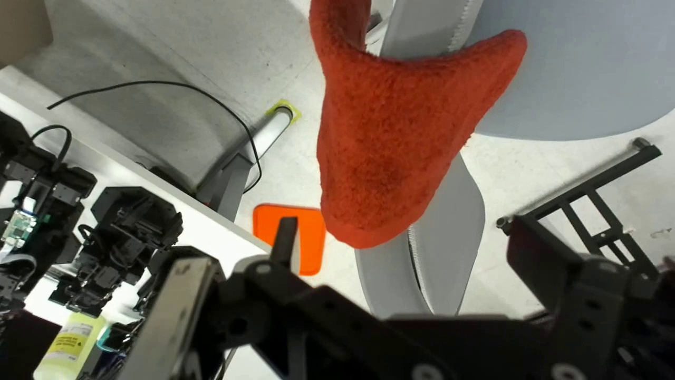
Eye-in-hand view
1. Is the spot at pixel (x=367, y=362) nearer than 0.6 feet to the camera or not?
yes
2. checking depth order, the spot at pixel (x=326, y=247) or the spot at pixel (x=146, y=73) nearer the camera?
the spot at pixel (x=146, y=73)
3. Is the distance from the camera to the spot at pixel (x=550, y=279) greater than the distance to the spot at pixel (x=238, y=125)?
no
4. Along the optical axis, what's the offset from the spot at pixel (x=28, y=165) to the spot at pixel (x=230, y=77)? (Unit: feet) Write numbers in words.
two feet
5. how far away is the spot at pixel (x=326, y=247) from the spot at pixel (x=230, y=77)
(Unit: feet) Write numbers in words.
three feet
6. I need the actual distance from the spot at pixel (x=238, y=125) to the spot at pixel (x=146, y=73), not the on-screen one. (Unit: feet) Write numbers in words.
one foot
